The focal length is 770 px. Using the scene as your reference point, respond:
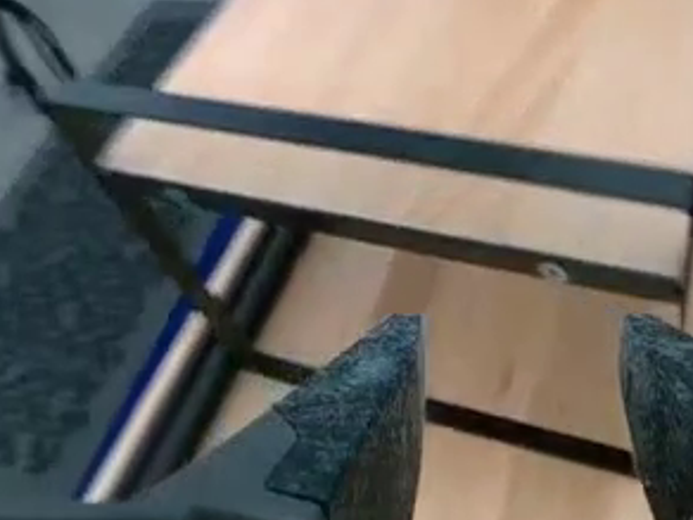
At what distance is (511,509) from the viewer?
0.312m

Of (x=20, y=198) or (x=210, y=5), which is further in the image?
(x=210, y=5)

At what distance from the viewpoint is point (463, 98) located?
246mm

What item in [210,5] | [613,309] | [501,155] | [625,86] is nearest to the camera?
[501,155]

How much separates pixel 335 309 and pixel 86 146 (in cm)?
15.8

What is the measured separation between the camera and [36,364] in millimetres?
630

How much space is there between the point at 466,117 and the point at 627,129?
5.1cm

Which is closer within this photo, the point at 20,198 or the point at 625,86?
the point at 625,86

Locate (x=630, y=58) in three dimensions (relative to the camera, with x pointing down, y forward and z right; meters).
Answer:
(-0.066, 0.237, 0.093)

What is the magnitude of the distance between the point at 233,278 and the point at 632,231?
23.9cm

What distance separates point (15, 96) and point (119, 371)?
1.475 m

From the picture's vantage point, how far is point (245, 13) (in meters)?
0.307

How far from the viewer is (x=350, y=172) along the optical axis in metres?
0.241

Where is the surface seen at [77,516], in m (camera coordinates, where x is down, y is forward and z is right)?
(0.012, 0.038, -0.012)

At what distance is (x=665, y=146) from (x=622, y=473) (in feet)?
0.503

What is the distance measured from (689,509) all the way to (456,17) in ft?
0.735

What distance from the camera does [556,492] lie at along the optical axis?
0.310 m

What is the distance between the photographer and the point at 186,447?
36.2 cm

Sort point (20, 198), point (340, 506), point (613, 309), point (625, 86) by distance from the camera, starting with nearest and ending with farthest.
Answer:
point (340, 506), point (625, 86), point (613, 309), point (20, 198)

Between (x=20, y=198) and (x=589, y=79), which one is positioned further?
(x=20, y=198)

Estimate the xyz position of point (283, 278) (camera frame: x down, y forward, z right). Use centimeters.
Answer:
(1.0, 41.5, -3.1)

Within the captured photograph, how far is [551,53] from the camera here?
0.248 m

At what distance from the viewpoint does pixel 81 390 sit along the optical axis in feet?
1.973
